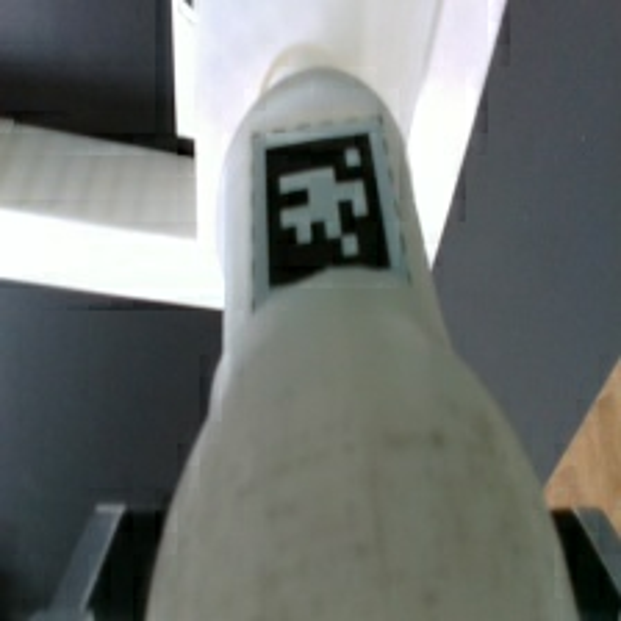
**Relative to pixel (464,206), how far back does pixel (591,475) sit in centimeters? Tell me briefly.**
135.1 cm, approximately.

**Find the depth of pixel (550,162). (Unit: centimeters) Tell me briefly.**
Estimated at 20.0 cm.

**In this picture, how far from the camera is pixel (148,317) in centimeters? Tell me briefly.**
Estimated at 22.4 cm.

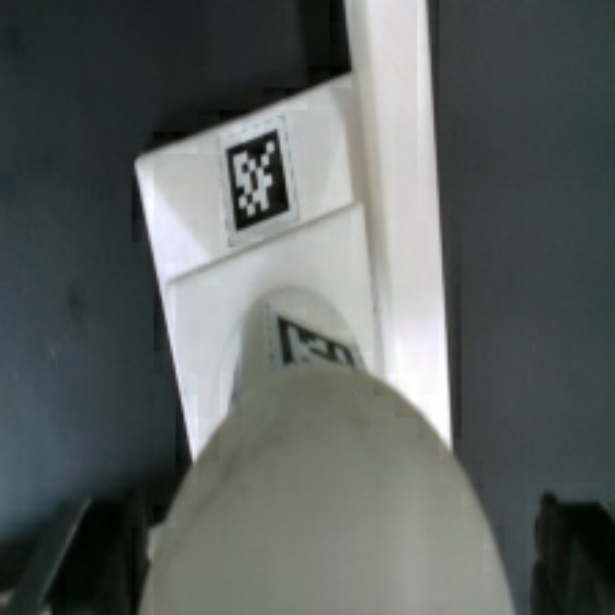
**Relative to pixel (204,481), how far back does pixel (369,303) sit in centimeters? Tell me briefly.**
6.3 cm, approximately.

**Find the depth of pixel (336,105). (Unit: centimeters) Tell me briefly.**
Estimated at 16.3 cm.

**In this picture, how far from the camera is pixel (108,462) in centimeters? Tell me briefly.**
Estimated at 18.8 cm.

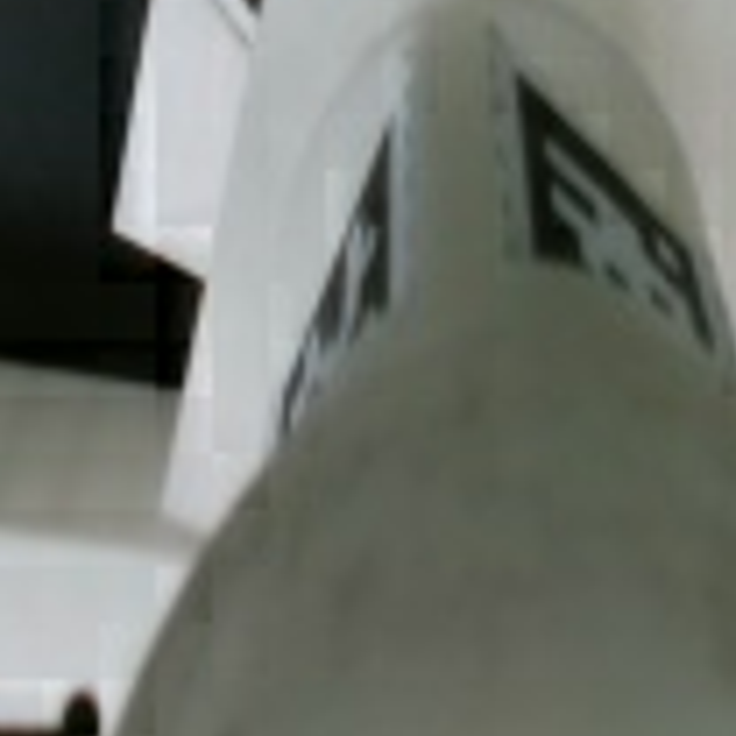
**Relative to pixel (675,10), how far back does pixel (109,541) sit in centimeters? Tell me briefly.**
5.6 cm, approximately.

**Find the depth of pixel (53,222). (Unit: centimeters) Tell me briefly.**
Estimated at 19.2 cm.

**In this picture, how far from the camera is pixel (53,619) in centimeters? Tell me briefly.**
Estimated at 17.5 cm.

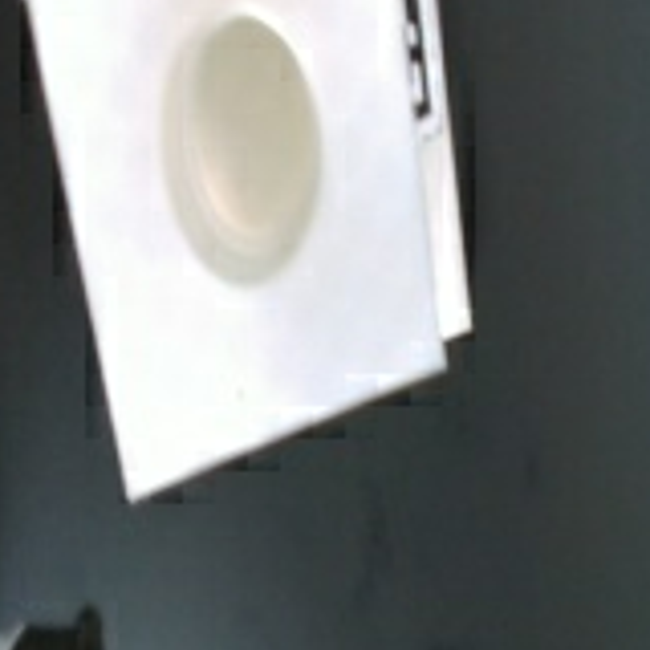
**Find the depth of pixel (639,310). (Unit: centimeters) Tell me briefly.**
Estimated at 17.4 cm.

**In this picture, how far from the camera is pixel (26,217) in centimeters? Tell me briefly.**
Estimated at 16.8 cm.

